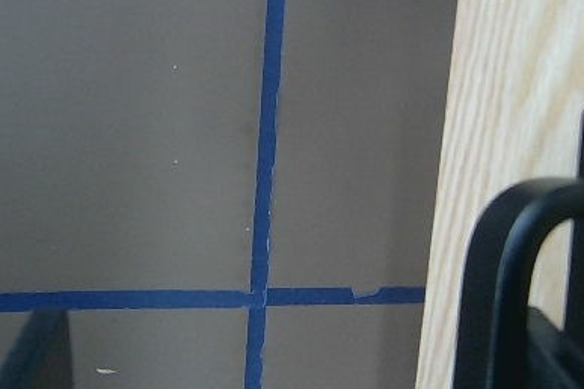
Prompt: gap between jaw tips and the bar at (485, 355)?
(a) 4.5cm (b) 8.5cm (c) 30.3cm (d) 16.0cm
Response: a

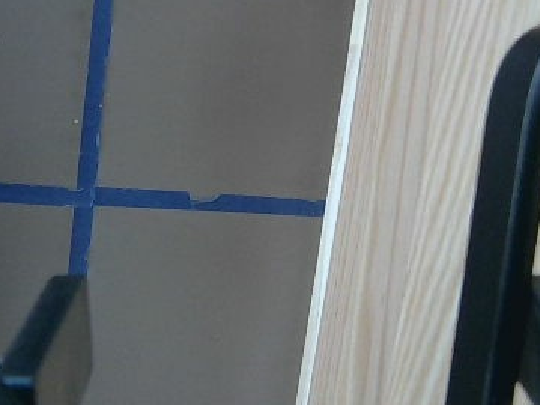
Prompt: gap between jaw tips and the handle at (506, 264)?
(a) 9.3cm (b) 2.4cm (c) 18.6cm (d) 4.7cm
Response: d

